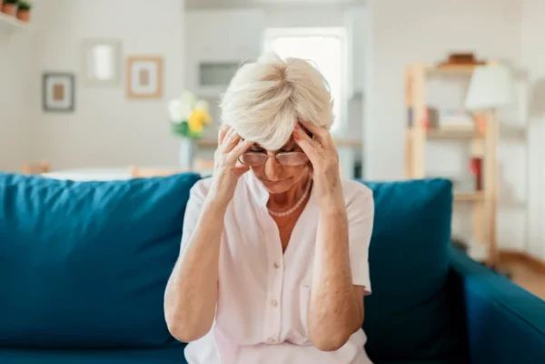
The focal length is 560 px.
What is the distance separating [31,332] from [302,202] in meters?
0.83

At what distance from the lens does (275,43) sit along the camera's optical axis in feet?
22.7

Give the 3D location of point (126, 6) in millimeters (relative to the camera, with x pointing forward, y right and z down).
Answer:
(5254, -1357, -1627)

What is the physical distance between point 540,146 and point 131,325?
14.0ft

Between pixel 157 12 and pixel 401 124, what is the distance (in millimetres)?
2495

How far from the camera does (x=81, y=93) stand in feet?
17.4

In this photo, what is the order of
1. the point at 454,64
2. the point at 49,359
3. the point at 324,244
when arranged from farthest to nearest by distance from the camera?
the point at 454,64 → the point at 49,359 → the point at 324,244

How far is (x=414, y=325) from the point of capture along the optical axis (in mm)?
1553

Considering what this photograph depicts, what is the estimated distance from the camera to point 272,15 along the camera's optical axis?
6.64m

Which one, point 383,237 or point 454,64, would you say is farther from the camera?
point 454,64

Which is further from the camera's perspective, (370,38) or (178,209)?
(370,38)

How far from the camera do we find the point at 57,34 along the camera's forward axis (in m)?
5.26

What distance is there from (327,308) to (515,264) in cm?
437

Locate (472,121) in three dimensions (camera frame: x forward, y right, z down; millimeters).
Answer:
(4797, 1702, -513)

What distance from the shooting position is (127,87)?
17.4 feet

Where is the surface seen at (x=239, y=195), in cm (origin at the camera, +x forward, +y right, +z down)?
(140, -8, 3)

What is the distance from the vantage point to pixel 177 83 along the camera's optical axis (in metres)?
5.30

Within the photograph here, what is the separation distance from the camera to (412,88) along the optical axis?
16.1 ft

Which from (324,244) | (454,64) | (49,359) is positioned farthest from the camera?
(454,64)

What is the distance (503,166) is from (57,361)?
4.59m

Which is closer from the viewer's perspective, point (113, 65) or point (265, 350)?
point (265, 350)

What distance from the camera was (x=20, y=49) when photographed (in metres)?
5.00

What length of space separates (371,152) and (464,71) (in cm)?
106
